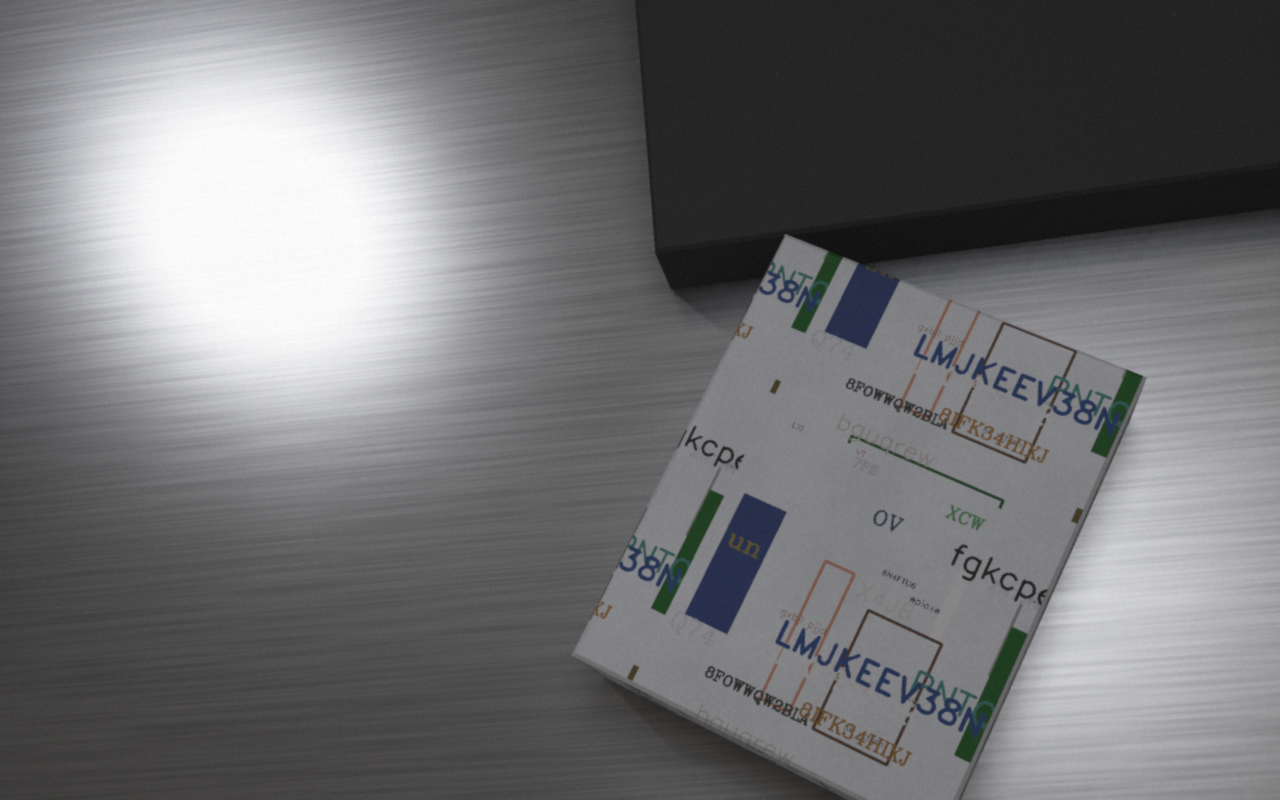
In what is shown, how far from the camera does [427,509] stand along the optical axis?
1.155ft

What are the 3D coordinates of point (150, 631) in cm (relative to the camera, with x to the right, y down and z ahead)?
(-11.0, 5.2, 35.5)

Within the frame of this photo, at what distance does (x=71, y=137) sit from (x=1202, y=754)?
30.1cm

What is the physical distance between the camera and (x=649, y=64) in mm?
350

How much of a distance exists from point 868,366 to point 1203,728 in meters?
0.10

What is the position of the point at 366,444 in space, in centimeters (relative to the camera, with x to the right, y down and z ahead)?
(-6.2, 1.0, 36.0)

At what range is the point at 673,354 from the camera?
0.35 metres

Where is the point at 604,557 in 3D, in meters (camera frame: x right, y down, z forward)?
(-0.008, 0.034, 0.342)

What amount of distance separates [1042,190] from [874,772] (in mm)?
123

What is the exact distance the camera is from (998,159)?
1.077 feet

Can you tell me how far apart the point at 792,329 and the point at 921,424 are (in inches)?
1.27

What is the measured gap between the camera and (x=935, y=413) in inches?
12.09

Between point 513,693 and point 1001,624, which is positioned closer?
point 1001,624

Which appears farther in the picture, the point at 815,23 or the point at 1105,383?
the point at 815,23

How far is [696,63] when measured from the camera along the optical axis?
0.35m

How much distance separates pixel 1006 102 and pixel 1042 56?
1.3 centimetres

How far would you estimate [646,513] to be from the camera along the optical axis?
31.2 centimetres

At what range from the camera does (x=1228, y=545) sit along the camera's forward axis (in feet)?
1.05

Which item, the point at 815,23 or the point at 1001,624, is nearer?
the point at 1001,624

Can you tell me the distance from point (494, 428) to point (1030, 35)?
14.4 cm

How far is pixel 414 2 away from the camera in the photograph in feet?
1.29
